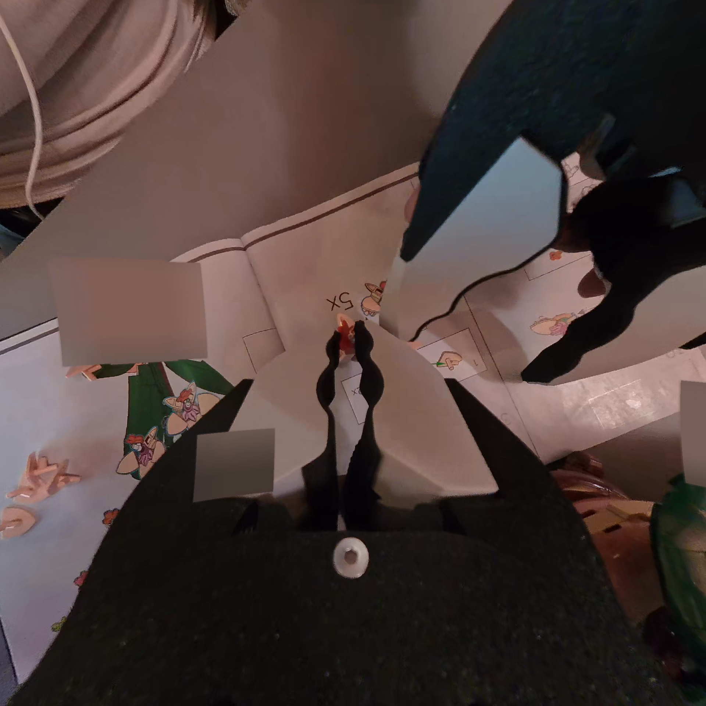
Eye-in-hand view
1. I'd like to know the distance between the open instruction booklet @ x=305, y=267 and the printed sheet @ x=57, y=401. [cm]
16.0
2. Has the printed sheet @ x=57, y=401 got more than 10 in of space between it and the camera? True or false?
false
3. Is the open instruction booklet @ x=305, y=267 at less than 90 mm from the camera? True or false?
false
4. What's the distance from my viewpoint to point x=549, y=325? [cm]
15.8
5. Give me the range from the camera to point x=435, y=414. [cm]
8.2
